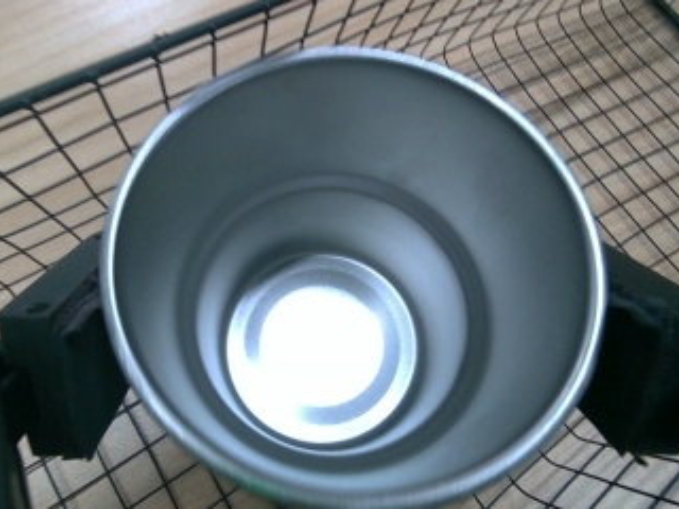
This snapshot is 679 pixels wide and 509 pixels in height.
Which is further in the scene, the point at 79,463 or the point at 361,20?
the point at 361,20

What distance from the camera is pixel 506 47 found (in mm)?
208

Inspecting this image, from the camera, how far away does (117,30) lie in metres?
0.18

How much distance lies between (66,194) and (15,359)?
0.11 metres

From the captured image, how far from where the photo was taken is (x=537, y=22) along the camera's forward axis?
0.22 meters

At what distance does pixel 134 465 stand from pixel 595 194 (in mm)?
196

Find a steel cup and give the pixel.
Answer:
[349,278]

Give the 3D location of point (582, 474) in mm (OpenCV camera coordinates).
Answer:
(79, 72, 155)

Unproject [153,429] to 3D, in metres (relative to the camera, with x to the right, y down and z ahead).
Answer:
(-0.058, 0.054, 0.139)

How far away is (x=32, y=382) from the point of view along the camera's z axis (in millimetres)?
66

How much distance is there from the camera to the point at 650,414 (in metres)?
0.07

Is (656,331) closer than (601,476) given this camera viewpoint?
Yes

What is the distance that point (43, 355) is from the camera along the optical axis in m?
0.06

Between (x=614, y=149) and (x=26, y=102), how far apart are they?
21.2 centimetres

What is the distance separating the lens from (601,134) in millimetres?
203

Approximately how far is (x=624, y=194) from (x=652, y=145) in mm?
30

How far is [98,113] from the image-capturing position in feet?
0.55
